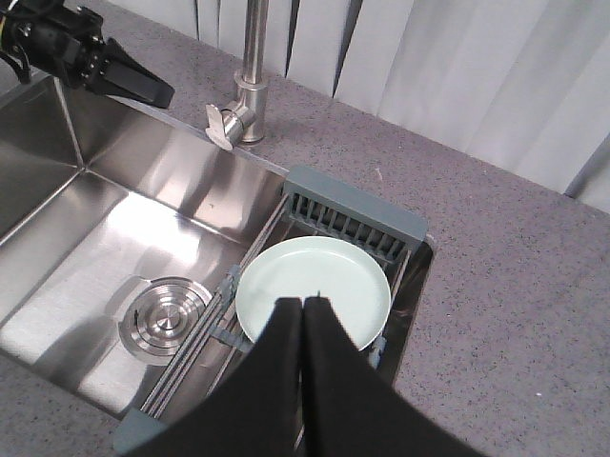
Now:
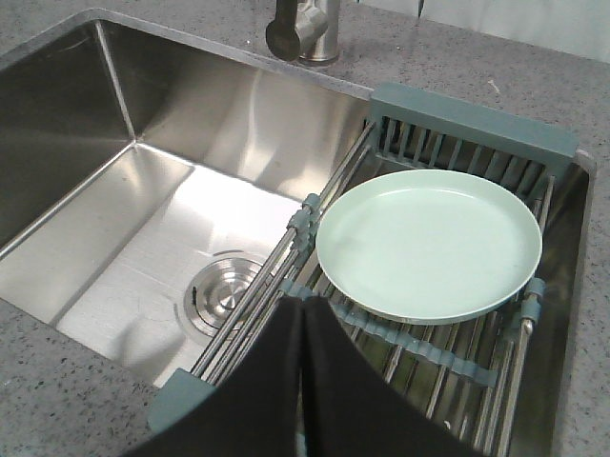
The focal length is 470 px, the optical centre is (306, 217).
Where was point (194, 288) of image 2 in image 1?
[136, 311]
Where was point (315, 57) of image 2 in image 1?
[246, 138]
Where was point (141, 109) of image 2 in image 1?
[90, 144]
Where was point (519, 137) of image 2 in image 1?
[389, 222]
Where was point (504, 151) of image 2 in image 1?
[378, 229]
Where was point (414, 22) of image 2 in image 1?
[328, 103]
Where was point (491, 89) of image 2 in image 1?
[376, 175]
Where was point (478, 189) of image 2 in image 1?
[358, 257]
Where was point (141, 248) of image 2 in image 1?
[89, 273]
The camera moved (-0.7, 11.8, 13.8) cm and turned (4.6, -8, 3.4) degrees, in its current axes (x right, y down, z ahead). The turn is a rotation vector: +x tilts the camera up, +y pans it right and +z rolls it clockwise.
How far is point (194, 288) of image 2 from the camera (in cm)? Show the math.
In image 1: (136, 311)
Lens distortion: small
With the camera's turn undone = (136, 311) rotated by (-4.6, 8, -3.4) degrees = (211, 354)
Disparity in y = 354 - 288 = 66 px
Pixels from centre = 354 - 217 = 137 px
Depth = (focal length * move down - pixels from centre * move ahead) / disparity = (470 * 11.8 - 137 * 13.8) / 66 = (5546 - 1890.6) / 66 = 3655.4 / 66 = 55.4 cm
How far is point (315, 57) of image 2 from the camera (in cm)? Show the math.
In image 1: (246, 138)
Lens distortion: small
With the camera's turn undone = (246, 138) rotated by (-4.6, 8, -3.4) degrees = (309, 179)
Disparity in y = 179 - 57 = 122 px
Pixels from centre = 179 - 217 = -38 px
Depth = (focal length * move down - pixels from centre * move ahead) / disparity = (470 * 11.8 - (-38) * 13.8) / 122 = (5546 - (-524.4)) / 122 = 6070.4 / 122 = 49.8 cm
